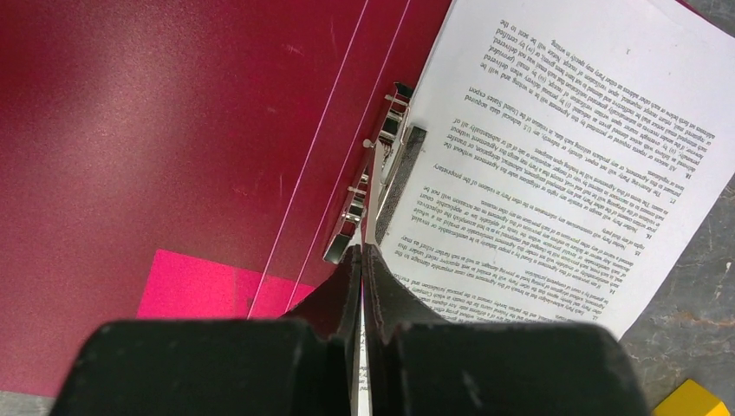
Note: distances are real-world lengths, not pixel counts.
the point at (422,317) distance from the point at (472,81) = 15.1 cm.
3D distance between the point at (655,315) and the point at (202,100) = 33.7 cm.
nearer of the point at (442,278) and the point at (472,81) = The point at (472,81).
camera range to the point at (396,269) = 21.3 cm.
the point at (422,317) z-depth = 7.9 cm.
